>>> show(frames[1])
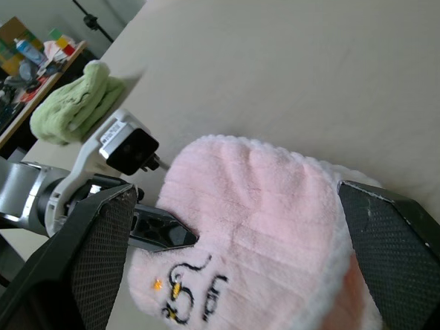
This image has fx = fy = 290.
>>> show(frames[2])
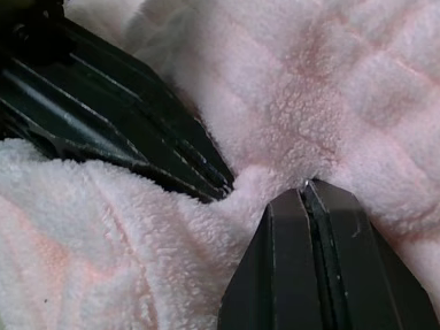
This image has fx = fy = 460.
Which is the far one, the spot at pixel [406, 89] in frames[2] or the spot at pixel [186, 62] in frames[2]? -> The spot at pixel [186, 62] in frames[2].
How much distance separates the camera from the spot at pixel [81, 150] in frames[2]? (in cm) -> ~10.9cm.
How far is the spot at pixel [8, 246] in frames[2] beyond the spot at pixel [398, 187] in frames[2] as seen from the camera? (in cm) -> ~2.5cm.
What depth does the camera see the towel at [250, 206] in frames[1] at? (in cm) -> ~16.7cm.
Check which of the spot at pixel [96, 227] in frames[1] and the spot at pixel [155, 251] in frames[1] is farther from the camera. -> The spot at pixel [155, 251] in frames[1].
